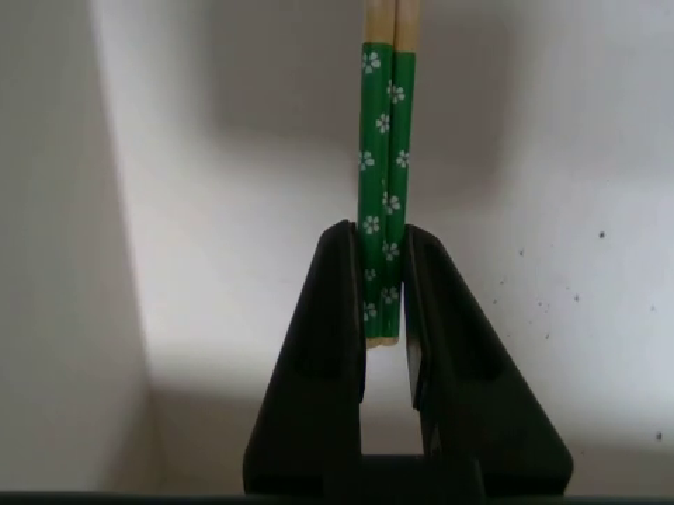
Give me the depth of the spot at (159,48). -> 15.3 centimetres.
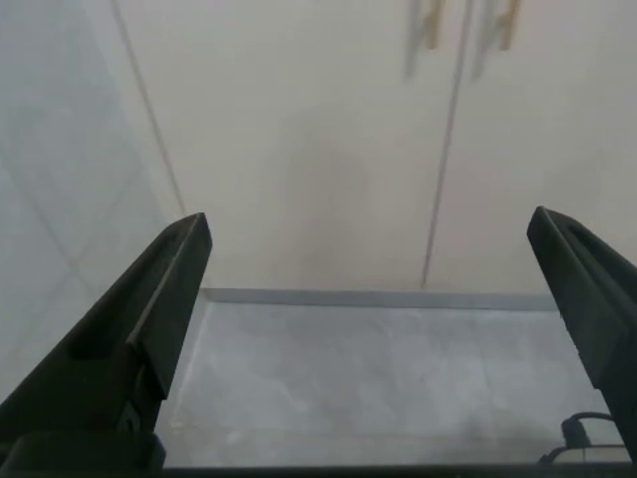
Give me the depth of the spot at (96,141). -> 51.9 centimetres.
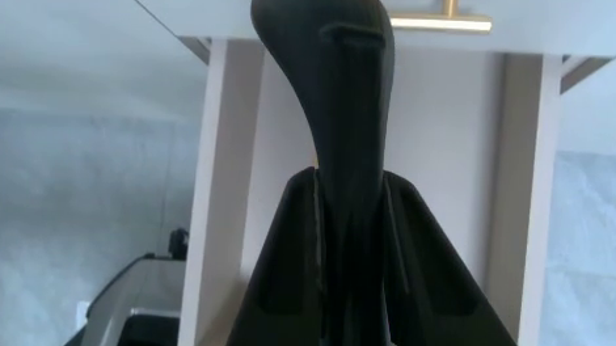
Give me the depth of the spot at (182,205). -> 97.7 centimetres.
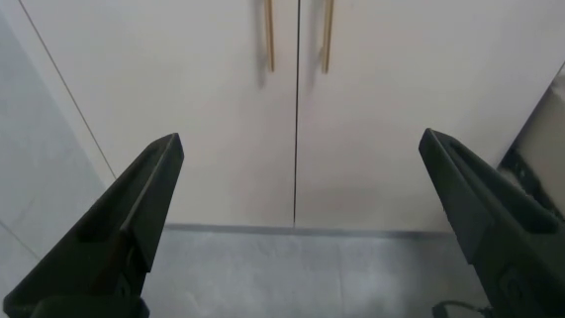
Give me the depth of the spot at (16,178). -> 48.4 centimetres.
